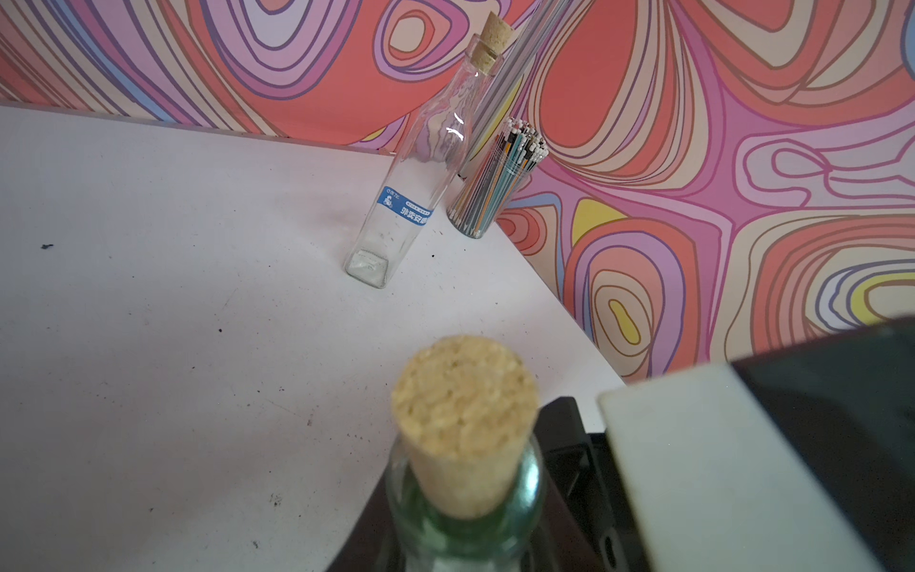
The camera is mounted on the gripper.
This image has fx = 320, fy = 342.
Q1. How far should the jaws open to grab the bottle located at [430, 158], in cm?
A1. Close to 5.3 cm.

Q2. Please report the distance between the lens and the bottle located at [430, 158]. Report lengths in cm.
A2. About 28.7 cm.

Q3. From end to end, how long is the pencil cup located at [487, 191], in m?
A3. I'd put the pencil cup located at [487, 191] at 0.147 m.

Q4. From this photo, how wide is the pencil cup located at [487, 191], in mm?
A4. Just about 72 mm.

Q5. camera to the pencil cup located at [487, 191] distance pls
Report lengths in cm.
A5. Close to 53.9 cm.

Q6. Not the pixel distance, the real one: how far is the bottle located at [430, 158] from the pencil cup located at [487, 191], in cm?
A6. Best guess: 26.5 cm.

